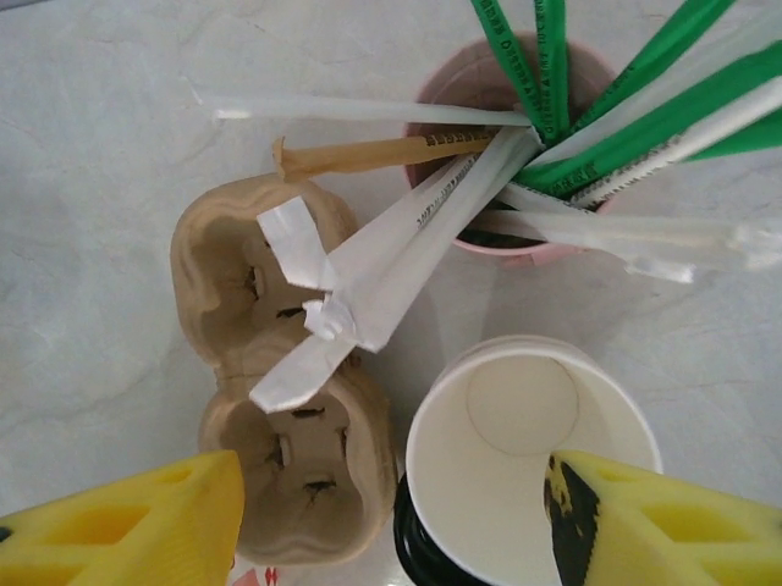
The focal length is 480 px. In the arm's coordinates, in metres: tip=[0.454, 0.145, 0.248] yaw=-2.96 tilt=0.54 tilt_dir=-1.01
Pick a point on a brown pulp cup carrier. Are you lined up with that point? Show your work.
Brown pulp cup carrier: at (319, 463)
Going straight down, the gripper lands at: (442, 399)
Gap right in the image ≈ -0.089 m
Gap up in the image ≈ -0.061 m
Image right, in the arm's axes = (cos(yaw), sin(yaw)) = (cos(-2.96), sin(-2.96)) = (-0.984, -0.181)
Image up, in the arm's axes = (-sin(yaw), cos(yaw)) = (0.181, -0.984)
Move = gap right × image right + gap up × image up = -0.089 × (-0.984, -0.181) + (-0.061) × (0.181, -0.984) = (0.077, 0.076) m
Target = tip + move = (0.454, 0.145) + (0.077, 0.076) = (0.531, 0.221) m
Length of the move = √(0.077² + 0.076²) = 0.108 m
Lined up (within 0.02 m)? 0.108 ≥ 0.02, so no
